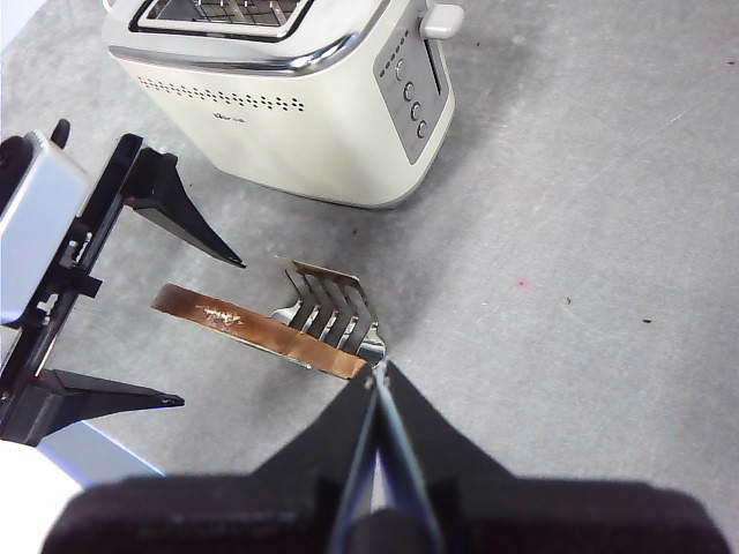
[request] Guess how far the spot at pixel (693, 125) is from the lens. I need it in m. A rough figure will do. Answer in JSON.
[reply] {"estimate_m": 0.42}
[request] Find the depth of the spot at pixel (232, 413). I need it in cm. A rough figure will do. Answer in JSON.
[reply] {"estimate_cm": 43}
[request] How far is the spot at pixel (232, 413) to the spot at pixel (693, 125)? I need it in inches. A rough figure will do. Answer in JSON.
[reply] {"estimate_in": 17}
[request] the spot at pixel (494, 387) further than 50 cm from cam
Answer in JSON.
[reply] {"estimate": false}
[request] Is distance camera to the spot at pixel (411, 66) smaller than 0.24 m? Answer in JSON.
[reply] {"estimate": false}
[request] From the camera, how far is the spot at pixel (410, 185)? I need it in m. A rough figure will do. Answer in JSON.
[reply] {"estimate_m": 0.44}
